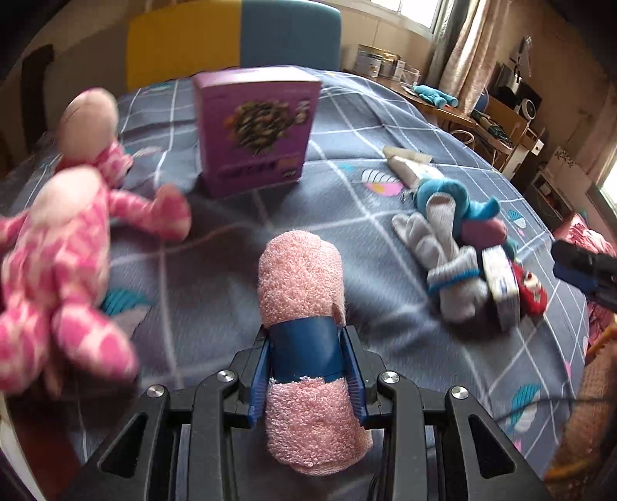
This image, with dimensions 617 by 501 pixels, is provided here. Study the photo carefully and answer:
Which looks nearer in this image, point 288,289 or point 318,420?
point 318,420

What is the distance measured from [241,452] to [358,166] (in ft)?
1.058

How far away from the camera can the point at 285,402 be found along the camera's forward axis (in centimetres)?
8.7

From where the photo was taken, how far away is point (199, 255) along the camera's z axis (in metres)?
0.174

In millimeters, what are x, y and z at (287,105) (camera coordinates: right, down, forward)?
(-16, -137, 163)

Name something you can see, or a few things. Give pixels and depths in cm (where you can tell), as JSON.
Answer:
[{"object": "pink spotted plush", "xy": [58, 239]}, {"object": "rolled pink towel", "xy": [303, 292], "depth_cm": 11.3}, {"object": "purple box", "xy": [254, 128], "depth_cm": 16.9}]

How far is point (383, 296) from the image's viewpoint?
0.182m

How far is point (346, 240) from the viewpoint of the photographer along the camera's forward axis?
0.689 ft

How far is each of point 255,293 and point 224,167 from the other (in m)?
0.117

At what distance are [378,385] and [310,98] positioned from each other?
0.694 ft

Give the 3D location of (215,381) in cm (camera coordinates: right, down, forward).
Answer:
(-3.2, 4.0, 7.3)

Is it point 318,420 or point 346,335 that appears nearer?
point 318,420

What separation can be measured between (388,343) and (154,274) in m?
0.185

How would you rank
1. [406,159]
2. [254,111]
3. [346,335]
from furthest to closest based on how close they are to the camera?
[406,159] → [254,111] → [346,335]

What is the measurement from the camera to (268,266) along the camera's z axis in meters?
0.127

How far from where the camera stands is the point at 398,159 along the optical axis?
0.953ft

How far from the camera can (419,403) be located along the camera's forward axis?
0.202 feet

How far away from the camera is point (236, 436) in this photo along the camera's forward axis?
4.28 inches
